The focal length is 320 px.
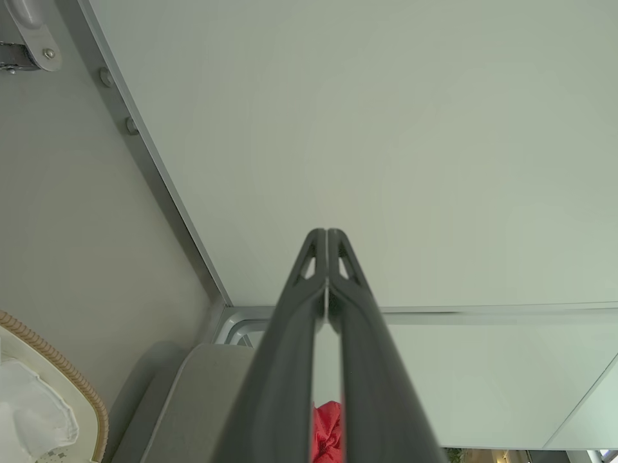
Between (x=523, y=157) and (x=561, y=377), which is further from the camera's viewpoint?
(x=561, y=377)

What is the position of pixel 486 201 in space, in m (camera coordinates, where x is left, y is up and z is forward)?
(-0.353, 0.060, 0.604)

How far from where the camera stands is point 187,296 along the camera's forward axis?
0.850 meters

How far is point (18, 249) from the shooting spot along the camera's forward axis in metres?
0.448

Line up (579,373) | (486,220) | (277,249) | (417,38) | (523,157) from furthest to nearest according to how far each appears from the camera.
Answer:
(579,373) → (277,249) → (486,220) → (523,157) → (417,38)

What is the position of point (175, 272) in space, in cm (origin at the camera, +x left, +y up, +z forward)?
(34.0, -10.5, 80.6)

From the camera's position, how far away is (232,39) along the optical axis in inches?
19.28

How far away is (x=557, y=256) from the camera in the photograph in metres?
0.659

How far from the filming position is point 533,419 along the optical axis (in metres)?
1.123

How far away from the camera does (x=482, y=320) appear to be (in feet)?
2.697

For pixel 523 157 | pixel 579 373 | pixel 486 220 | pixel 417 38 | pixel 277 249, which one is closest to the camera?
pixel 417 38

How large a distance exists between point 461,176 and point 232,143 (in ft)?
1.461

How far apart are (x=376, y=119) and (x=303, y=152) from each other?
0.148 metres

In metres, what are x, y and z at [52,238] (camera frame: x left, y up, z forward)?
(0.412, -0.012, 0.498)

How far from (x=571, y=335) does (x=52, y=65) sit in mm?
1257

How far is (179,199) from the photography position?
27.76 inches

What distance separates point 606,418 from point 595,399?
19.2 centimetres

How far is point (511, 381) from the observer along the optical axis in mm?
980

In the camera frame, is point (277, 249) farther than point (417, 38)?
Yes

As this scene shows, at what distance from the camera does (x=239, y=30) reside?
480 millimetres

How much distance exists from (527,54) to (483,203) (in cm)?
27.0

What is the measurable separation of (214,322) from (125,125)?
60.5 centimetres

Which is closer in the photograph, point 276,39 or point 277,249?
point 276,39
